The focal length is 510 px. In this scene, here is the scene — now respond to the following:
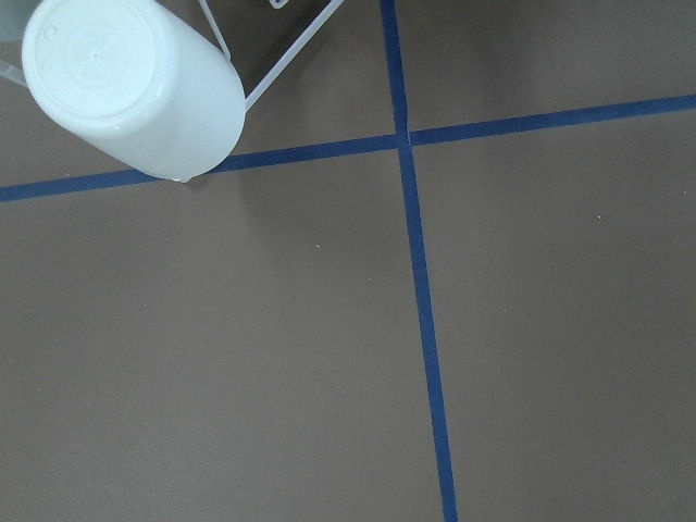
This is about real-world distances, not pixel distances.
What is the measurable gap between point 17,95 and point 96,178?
7.6 cm

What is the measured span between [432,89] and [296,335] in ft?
0.623

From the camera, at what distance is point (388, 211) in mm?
343

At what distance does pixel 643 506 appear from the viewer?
0.357 metres

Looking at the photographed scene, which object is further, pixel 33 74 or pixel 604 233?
pixel 604 233

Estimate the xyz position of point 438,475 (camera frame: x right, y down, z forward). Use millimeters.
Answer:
(64, 149, 356)

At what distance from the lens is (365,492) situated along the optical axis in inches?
14.06

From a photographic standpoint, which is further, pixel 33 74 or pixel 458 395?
pixel 458 395

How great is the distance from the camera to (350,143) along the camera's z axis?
34.0cm

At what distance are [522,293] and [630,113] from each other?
0.140 m

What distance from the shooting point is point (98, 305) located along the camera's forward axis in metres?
0.348

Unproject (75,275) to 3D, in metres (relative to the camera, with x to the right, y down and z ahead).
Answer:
(-0.187, 0.008, 0.347)

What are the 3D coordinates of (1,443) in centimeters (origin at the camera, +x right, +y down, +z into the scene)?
(-24.6, 12.7, 35.6)

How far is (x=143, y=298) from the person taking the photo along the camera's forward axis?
0.348 meters

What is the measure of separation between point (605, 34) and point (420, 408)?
0.922 ft

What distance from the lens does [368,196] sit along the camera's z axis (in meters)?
0.343

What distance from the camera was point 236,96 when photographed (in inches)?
9.62

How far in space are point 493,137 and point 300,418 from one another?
23.3 cm

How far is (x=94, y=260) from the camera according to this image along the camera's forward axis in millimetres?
346

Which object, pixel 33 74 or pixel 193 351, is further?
pixel 193 351

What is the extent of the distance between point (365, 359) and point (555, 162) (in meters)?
0.185
